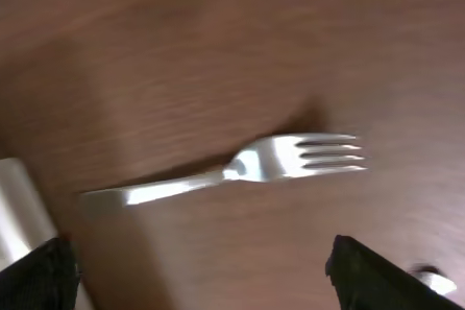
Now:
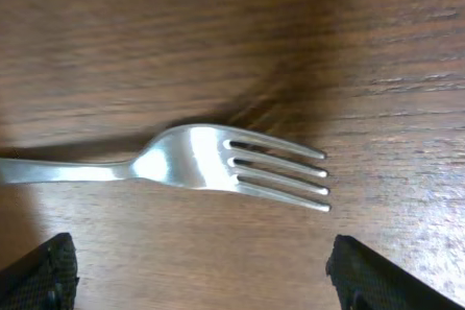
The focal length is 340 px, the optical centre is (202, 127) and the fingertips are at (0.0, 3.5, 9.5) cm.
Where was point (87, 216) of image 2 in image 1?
[191, 220]
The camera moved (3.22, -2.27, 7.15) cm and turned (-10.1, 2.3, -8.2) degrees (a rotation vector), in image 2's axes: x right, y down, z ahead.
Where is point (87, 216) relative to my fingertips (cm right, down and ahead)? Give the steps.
Same point in image 1: (191, 220)
Lens distortion: small
Without the rotation = (191, 220) rotated by (10.1, -2.3, 8.2) degrees = (169, 155)
Parallax in x = 169 - 87 = 82 px
Pixels from centre = 169 - 202 = -33 px
Depth = (focal length * move right - pixels from centre * move ahead) / parallax = (340 * 3.22 - (-33) * 7.15) / 82 = (1094.8 - (-235.95)) / 82 = 1330.75 / 82 = 16.2 cm
Right of the camera = (x - centre x) * depth / focal length = (87 - 202) * 16.2 / 340 = -5.5 cm
Down from the camera = (y - centre y) * depth / focal length = (216 - 127) * 16.2 / 340 = 4.2 cm
From the fingertips = (right, down, depth) - fingertips = (-5.5, 4.2, 16.2) - (0.0, 3.5, 9.5) = (-5.5, 0.7, 6.7) cm
Between the fingers? no
